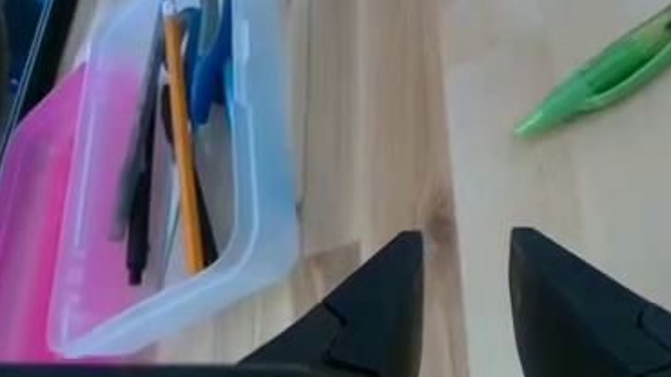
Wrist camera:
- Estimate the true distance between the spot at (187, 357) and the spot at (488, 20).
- Around 0.20 m.
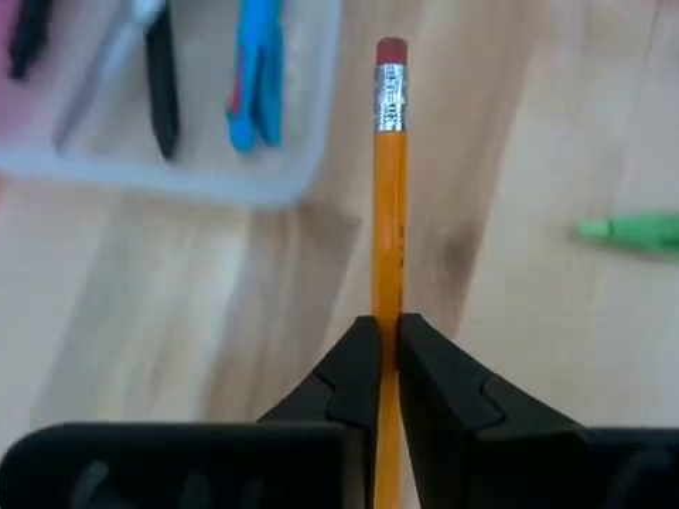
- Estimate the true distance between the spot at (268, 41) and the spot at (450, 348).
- Around 0.13 m.
